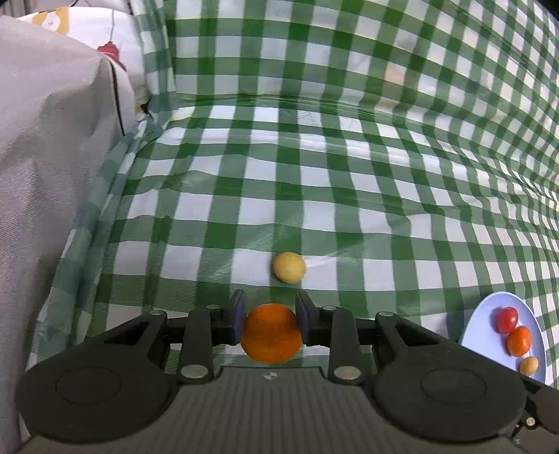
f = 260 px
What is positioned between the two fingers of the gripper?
A round orange object is positioned between the two fingers of the gripper.
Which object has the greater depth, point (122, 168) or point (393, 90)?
point (393, 90)
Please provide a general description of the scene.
A black gripper extends over a patterned cloth, with a round orange object between its fingertips. A small tan ball rests on the cloth just beyond it. At the right, a pale dish contains several small round items, while grey fabric is visible at the left.
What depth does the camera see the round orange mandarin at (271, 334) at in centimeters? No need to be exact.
13cm
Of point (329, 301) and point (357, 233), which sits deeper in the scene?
point (357, 233)
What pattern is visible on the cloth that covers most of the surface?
The cloth displays a green and white checked pattern with small dark reddish markings in some of the squares.
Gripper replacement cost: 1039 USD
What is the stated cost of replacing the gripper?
The stated cost of replacing the gripper is 1039 USD.
